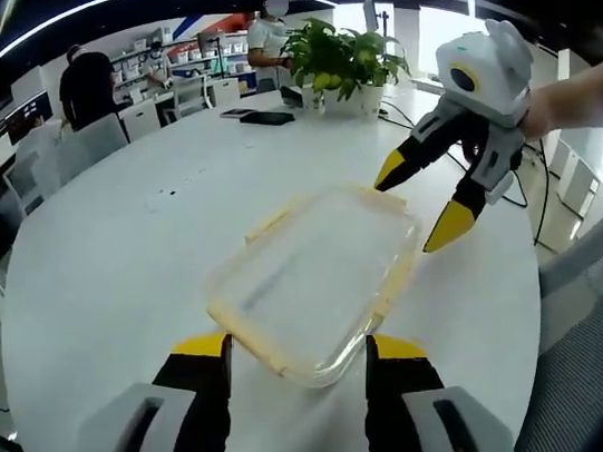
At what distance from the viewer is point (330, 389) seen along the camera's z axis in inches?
6.04

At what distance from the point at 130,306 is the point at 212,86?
124.26 inches

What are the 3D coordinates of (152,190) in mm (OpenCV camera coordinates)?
(-291, -69, 391)

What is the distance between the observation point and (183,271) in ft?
0.809

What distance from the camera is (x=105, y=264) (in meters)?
0.252

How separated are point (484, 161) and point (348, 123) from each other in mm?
550

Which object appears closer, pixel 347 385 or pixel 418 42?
pixel 347 385

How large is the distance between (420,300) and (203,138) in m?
0.638

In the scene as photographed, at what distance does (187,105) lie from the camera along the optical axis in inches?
96.76

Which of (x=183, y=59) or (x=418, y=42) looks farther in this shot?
(x=183, y=59)

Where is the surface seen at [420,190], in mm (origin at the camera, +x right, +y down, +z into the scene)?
(200, -59, 357)

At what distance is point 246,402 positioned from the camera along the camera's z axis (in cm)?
14.4

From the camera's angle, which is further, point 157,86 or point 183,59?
point 183,59

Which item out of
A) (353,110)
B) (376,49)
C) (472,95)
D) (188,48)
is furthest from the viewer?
(188,48)

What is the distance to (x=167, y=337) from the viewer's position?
0.184 metres

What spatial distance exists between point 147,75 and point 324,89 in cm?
453.3

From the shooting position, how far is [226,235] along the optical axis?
0.951 ft

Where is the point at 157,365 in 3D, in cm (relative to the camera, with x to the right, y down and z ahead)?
(-13.3, 13.0, 16.0)

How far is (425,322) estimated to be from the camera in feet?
0.626

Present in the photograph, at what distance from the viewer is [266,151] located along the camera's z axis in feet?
1.575

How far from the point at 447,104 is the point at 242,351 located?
0.291 meters

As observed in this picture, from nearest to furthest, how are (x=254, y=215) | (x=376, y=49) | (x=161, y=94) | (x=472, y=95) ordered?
(x=472, y=95) < (x=254, y=215) < (x=376, y=49) < (x=161, y=94)

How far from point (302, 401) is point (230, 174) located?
37.6 cm
